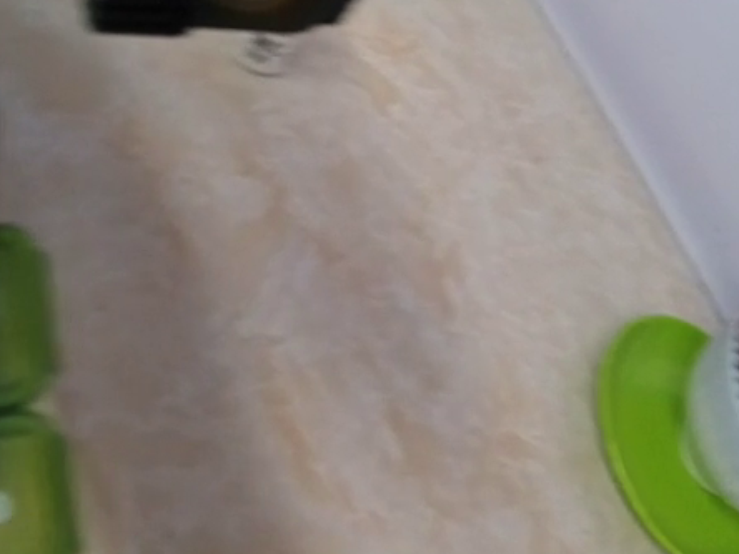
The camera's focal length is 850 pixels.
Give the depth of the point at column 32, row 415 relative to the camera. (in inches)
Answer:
4.9
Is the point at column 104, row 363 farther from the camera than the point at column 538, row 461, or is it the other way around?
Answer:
point at column 538, row 461
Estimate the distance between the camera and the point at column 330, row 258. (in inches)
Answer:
15.2
